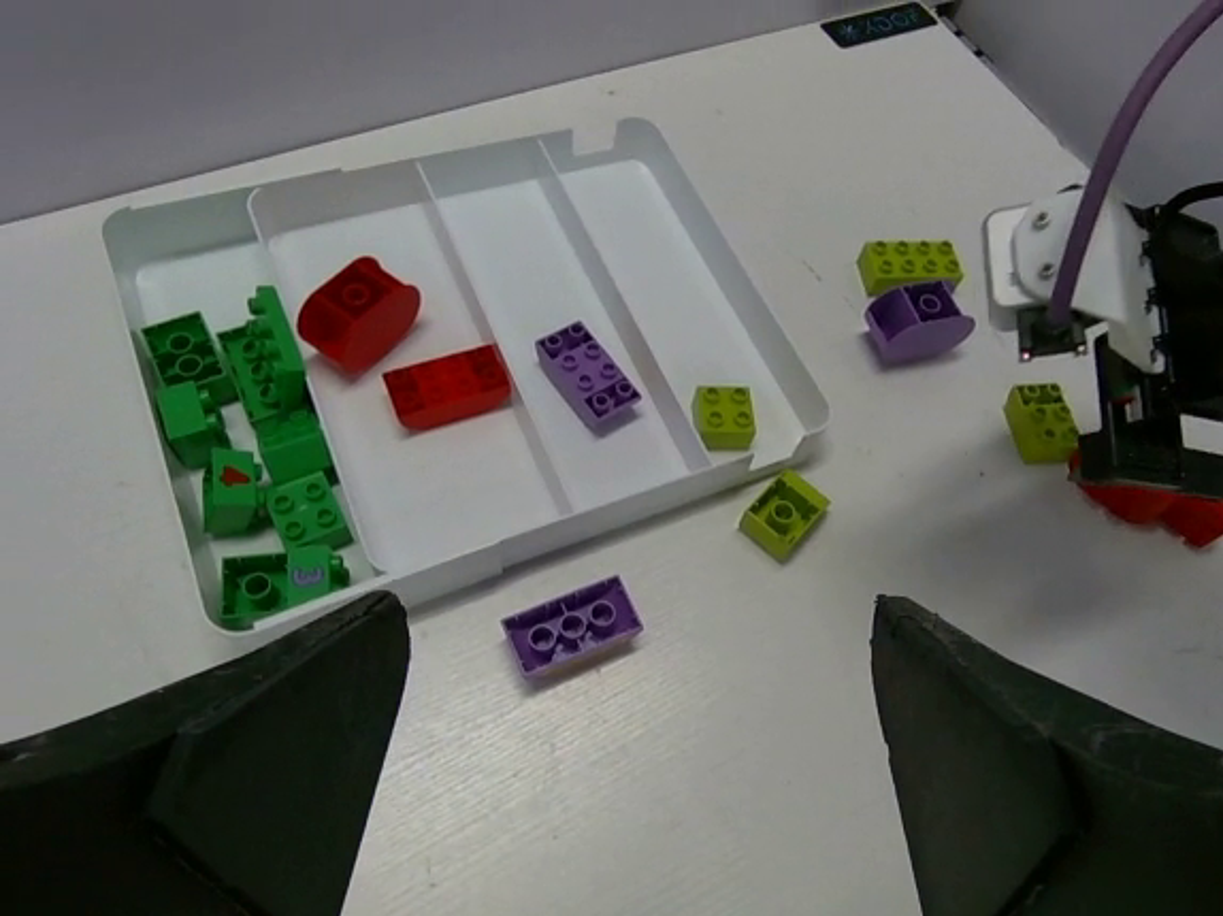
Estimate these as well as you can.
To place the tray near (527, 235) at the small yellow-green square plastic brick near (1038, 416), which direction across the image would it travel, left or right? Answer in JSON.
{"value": "right"}
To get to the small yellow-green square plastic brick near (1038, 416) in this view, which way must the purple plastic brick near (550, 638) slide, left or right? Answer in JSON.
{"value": "right"}
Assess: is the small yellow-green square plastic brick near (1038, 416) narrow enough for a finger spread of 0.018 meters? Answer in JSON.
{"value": false}
